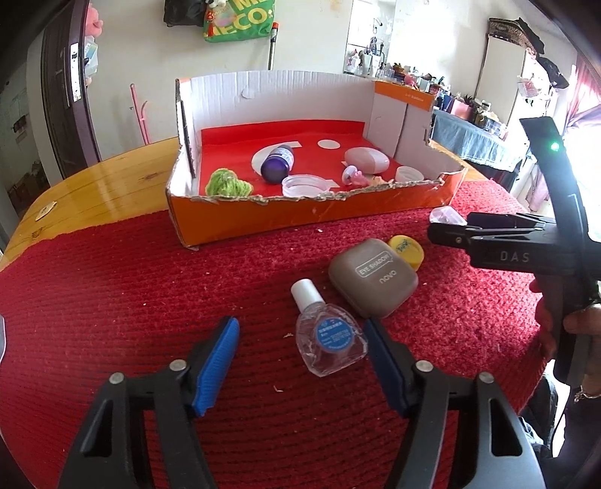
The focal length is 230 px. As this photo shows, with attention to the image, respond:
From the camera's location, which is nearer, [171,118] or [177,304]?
[177,304]

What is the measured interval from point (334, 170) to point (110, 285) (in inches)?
10.13

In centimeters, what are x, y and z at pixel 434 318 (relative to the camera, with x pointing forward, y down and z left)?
(13.9, 4.1, -9.3)

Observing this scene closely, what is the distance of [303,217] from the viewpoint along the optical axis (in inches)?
6.83

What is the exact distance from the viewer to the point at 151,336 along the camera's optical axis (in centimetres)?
11.6

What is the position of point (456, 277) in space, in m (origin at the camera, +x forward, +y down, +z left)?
(0.165, 0.015, -0.132)

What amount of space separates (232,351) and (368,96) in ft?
1.292

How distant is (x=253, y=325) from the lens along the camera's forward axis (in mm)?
130

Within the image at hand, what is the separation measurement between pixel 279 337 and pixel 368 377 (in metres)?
0.056

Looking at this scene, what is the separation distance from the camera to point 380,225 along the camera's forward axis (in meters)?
0.199

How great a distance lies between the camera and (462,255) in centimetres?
18.4

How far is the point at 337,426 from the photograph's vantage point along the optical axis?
0.094 meters

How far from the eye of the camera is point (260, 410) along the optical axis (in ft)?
0.320

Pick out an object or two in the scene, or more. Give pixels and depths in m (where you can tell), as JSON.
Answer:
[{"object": "yellow cap", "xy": [408, 250], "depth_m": 0.163}, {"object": "brown eye-shadow case", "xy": [374, 278], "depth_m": 0.135}, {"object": "clear eye-drop bottle", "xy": [327, 339]}]

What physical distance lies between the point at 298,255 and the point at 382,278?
6.4 cm

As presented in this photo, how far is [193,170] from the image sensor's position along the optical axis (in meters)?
0.223

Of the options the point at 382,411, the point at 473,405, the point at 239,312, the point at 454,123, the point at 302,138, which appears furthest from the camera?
the point at 454,123

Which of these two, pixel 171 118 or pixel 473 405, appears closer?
pixel 473 405
